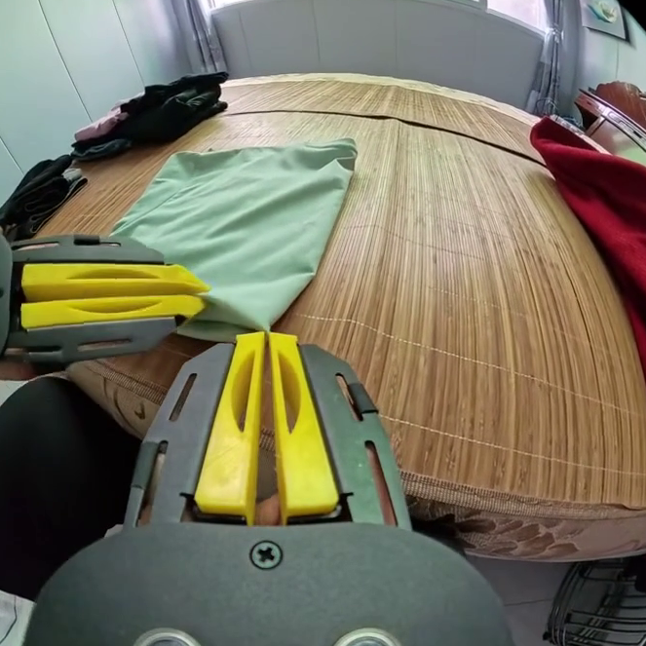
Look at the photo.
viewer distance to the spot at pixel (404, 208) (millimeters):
415
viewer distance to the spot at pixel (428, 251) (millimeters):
357
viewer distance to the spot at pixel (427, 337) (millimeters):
280
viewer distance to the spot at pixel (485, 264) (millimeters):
352
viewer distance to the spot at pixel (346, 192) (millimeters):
428
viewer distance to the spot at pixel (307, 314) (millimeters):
287
